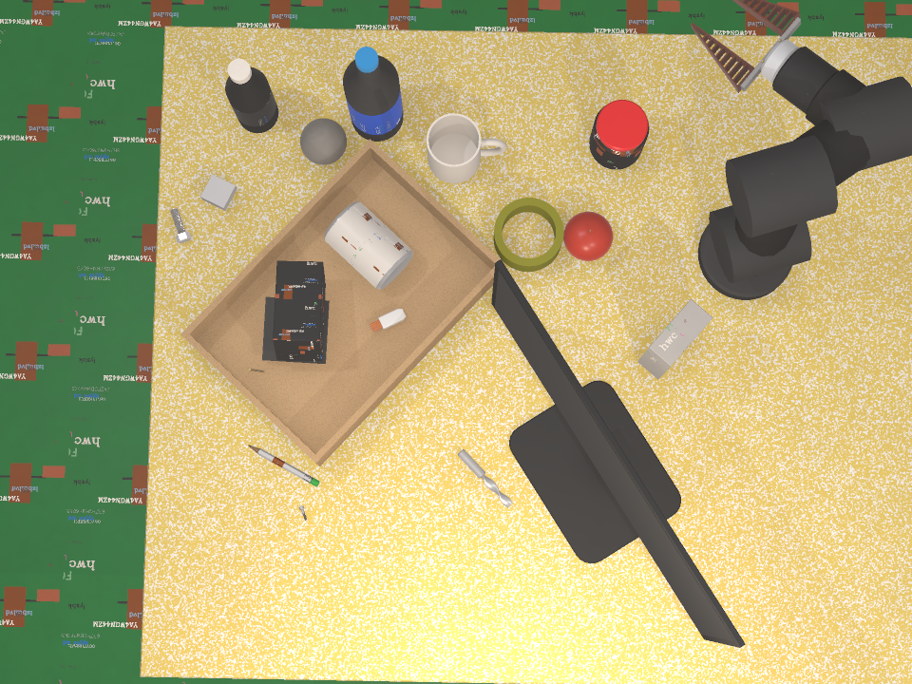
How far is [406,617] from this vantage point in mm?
2623

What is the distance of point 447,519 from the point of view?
8.661 ft

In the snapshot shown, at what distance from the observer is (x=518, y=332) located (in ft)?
8.12

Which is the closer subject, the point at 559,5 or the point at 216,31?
the point at 216,31

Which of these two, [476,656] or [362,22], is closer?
[476,656]

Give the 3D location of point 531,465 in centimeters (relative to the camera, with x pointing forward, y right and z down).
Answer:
(263.9, 10.6, 17.3)

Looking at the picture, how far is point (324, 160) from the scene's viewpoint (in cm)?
265.8

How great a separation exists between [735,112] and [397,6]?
1.11 m

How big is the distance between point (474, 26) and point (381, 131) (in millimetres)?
1045

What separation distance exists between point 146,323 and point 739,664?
1.45m

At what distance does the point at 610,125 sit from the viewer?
2.59m

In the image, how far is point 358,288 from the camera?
2680 millimetres

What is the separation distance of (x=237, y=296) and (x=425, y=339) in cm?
28.4

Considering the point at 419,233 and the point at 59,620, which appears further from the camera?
the point at 59,620

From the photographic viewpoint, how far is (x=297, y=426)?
8.710ft

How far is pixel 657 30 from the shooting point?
3638mm

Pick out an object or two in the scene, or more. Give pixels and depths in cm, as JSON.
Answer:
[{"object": "bottle", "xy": [373, 95], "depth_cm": 250.1}, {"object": "box", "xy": [299, 311], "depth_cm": 256.2}]

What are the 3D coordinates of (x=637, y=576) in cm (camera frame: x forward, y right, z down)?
(262.9, 25.5, 32.8)
